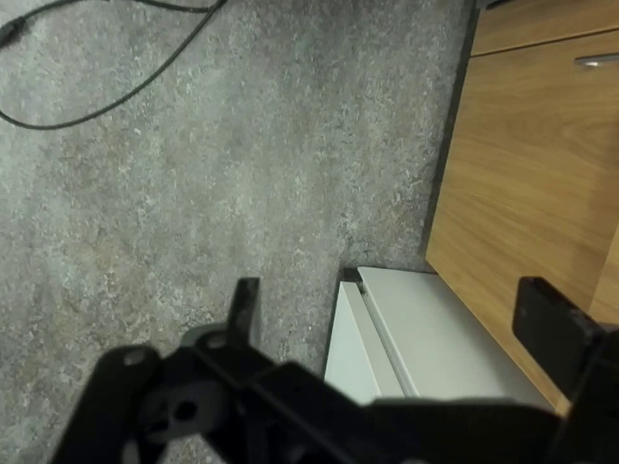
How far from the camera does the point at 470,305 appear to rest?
0.874 meters

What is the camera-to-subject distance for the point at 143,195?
1204 mm

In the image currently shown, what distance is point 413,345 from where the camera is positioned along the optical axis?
86.4 cm

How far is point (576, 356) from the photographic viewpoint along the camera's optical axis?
5.04 inches

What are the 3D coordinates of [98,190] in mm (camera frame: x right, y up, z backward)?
(-541, 107, -1199)

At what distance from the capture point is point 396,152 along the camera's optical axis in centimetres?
119.5

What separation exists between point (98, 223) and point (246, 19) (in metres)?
0.635

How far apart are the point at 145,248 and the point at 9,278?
1.286 ft

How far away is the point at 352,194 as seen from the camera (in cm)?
122.4

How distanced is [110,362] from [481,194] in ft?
2.832

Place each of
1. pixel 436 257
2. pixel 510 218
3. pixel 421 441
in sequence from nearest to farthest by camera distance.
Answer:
pixel 421 441 → pixel 510 218 → pixel 436 257

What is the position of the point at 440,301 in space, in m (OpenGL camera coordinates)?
(0.295, -0.158, -1.076)

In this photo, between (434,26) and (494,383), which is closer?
(494,383)

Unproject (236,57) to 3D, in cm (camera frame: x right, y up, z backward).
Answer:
(-17.3, 41.3, -111.1)

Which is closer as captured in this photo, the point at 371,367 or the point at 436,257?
the point at 371,367

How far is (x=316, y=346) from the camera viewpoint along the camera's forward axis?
4.436 ft

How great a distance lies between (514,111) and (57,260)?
114.9 cm

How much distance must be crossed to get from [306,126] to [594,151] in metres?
0.705

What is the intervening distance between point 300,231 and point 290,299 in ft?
0.661

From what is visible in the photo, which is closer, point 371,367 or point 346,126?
point 371,367

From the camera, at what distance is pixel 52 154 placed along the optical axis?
3.839ft

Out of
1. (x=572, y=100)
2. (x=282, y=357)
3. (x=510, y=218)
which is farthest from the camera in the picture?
(x=282, y=357)

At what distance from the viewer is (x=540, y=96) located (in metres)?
0.712
